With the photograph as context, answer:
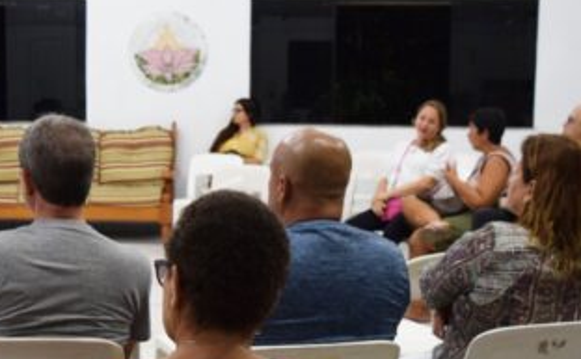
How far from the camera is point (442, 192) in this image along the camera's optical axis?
6.21 metres

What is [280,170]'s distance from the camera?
2.73 metres

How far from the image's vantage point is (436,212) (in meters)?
6.13

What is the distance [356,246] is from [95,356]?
0.72 m

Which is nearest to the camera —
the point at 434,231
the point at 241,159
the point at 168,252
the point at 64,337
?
the point at 168,252

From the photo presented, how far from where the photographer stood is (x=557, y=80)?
31.1ft

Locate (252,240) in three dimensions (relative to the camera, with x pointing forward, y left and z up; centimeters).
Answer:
(165, 6, -10)

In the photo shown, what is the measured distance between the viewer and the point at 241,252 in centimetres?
164

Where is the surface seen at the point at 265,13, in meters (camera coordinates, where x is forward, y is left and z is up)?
(9.50, 0.24, 1.49)

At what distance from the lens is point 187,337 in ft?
5.39

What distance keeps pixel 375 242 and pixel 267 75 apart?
7.01 meters

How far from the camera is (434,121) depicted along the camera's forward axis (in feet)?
20.9

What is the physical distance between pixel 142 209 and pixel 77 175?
6257mm

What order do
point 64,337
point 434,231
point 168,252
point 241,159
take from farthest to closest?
point 241,159, point 434,231, point 64,337, point 168,252

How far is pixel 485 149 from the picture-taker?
582 cm

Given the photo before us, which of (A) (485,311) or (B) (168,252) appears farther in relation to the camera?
(A) (485,311)

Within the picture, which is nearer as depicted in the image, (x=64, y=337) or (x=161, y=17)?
(x=64, y=337)

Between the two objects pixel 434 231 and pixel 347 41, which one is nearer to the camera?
pixel 434 231

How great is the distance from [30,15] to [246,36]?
6.68ft

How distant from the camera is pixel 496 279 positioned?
2.69 meters

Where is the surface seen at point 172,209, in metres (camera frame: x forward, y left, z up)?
(8.73, 1.00, -0.25)

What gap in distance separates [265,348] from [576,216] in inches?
37.9

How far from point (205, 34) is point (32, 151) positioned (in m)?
6.96
